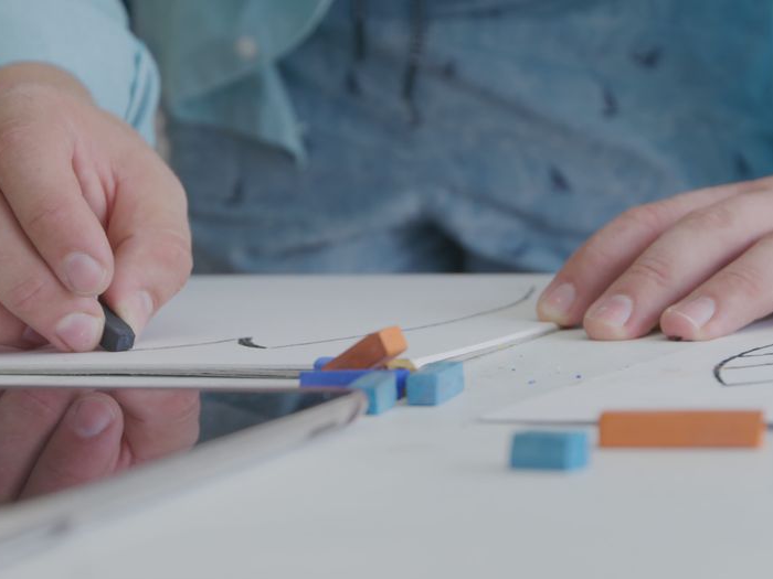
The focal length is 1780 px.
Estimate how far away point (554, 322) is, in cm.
62.0
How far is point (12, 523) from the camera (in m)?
0.359
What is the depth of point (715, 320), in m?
0.577
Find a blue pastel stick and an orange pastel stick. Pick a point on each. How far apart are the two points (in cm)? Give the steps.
Blue pastel stick: pixel (349, 377), depth ~ 48.8 cm
Orange pastel stick: pixel (680, 429), depth ~ 43.5 cm
Gap in the image plane ~ 8.4 cm
Depth gap = 48.8 - 43.5 = 5.3 cm
Straight-line distance = sqrt(gap in the image plane**2 + depth gap**2) = sqrt(8.4**2 + 5.3**2) = 9.9 cm
